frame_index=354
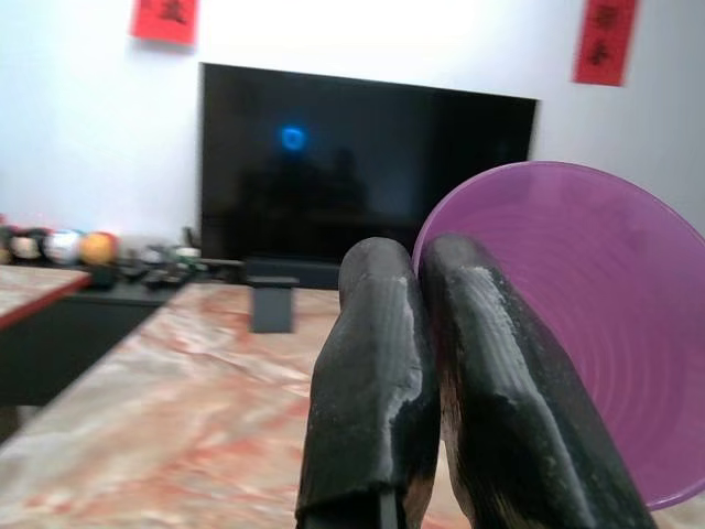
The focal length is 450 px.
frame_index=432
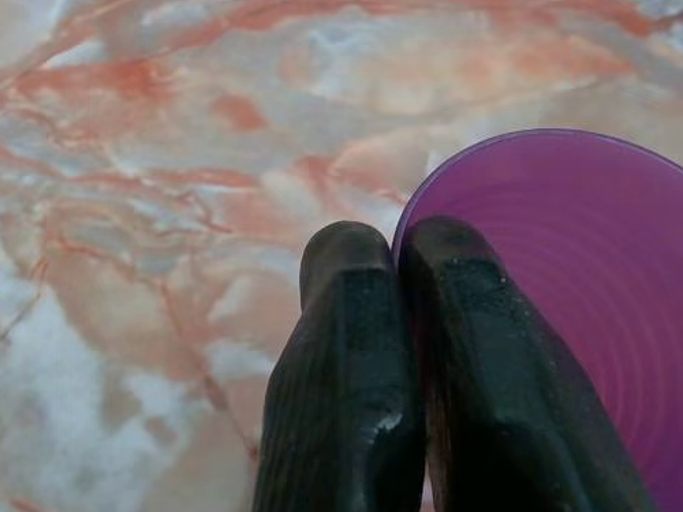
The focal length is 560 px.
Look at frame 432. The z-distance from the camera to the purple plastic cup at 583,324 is 5.5 inches.
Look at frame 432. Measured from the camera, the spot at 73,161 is 8.0 inches away.
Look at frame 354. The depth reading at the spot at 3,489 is 12.4 inches.
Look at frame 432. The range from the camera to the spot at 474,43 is 11.4 inches.
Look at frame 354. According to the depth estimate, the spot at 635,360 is 4.6 inches from the camera.
